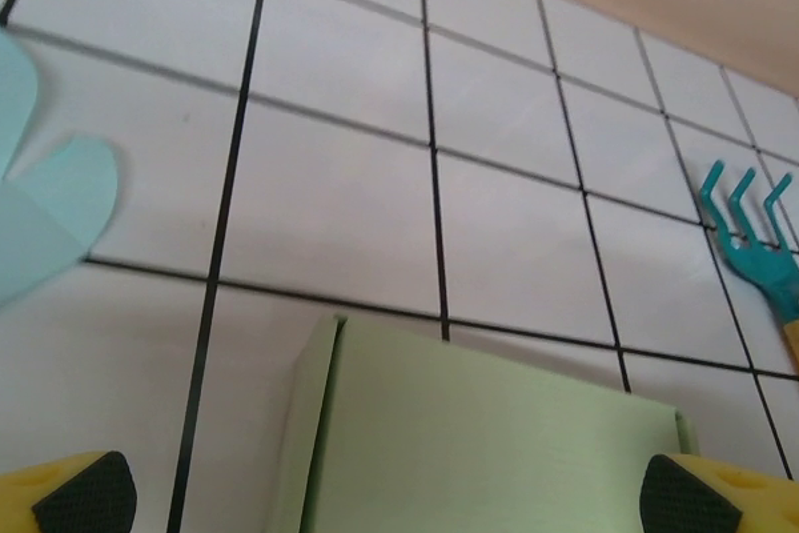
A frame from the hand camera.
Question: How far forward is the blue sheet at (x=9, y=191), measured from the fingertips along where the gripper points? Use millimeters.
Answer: Still 112 mm.

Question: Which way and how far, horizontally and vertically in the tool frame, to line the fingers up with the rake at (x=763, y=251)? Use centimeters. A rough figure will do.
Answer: It's 25 cm to the right and 6 cm down in the gripper's frame.

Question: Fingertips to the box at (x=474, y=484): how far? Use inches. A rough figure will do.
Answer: Around 3 in to the box at (x=474, y=484).

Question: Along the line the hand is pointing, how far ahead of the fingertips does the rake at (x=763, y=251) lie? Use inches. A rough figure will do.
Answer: It's 10 in.

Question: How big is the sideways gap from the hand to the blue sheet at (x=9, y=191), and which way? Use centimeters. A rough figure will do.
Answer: Something like 13 cm to the left.

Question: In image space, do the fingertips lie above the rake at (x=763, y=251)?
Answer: No.

